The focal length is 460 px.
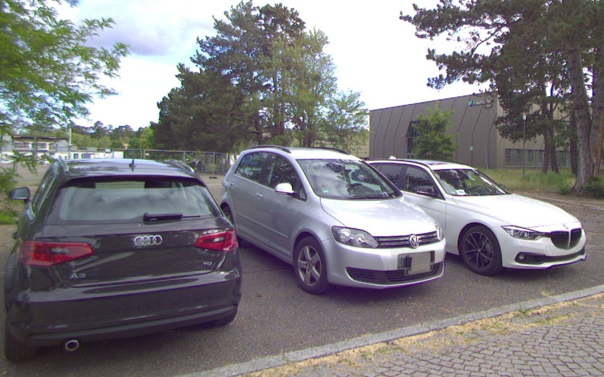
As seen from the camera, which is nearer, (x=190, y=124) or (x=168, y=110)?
(x=190, y=124)

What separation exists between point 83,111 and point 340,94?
30.7 metres

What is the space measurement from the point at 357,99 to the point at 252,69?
12.1 metres

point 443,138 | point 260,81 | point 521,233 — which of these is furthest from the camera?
point 260,81

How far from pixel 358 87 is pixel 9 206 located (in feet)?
122

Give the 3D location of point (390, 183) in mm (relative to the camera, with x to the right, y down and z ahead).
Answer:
(1249, -61, 6385)

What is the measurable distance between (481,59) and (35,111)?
1318 cm

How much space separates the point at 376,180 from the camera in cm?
629

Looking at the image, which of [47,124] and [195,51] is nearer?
[47,124]

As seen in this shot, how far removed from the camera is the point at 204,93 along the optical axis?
49580 millimetres

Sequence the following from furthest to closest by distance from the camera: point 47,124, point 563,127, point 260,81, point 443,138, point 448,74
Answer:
1. point 260,81
2. point 443,138
3. point 563,127
4. point 448,74
5. point 47,124

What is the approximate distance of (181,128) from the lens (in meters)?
50.1

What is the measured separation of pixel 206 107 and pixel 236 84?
386 cm

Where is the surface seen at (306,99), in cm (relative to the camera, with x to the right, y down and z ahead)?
(52, -933, 4944)

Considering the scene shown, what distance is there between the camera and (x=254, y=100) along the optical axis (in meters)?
43.1

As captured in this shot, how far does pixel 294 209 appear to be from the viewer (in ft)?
18.3

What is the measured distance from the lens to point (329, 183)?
7001 millimetres

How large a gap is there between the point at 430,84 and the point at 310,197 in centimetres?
1653

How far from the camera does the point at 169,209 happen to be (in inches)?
140

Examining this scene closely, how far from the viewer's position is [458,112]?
60.3 metres

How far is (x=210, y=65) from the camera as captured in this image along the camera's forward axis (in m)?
51.3

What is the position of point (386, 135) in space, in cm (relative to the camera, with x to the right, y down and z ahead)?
(1395, -844, 7463)

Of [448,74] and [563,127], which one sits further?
[563,127]
